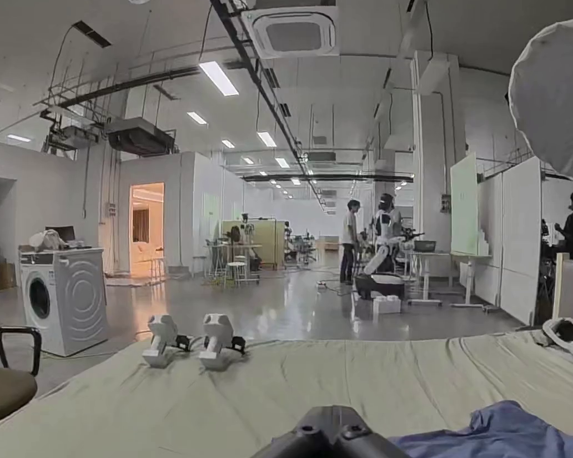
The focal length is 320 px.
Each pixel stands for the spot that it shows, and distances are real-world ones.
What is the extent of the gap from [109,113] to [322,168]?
5.661 meters

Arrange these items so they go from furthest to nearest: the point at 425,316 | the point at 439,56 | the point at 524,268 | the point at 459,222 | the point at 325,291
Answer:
the point at 439,56
the point at 325,291
the point at 459,222
the point at 425,316
the point at 524,268

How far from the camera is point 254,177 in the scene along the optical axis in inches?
323.67

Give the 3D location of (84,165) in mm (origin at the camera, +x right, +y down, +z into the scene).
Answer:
(-5056, -1727, 6903)

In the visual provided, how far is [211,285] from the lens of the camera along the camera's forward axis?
598.6cm

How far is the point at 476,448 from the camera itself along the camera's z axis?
44.0cm

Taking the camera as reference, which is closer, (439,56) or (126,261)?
(439,56)

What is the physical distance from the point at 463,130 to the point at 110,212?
335.25 inches

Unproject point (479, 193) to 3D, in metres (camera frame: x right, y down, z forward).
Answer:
(2.788, -0.606, 4.038)

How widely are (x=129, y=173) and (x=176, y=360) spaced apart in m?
7.815

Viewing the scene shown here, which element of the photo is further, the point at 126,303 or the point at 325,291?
the point at 325,291

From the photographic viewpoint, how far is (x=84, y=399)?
69.7 centimetres

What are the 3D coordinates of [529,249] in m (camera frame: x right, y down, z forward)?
(2.433, 0.130, 2.533)

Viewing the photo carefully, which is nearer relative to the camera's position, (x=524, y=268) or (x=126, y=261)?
(x=524, y=268)

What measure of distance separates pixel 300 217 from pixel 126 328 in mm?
5478

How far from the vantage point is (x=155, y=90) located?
7134 mm

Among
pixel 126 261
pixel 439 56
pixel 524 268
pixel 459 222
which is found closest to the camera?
pixel 524 268

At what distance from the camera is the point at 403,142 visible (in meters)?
7.368

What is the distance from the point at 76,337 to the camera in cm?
213.1

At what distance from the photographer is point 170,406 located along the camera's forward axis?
2.305 ft

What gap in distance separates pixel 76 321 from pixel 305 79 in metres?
7.278

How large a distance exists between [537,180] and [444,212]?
140.28 inches

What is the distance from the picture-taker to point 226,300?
4.644 m
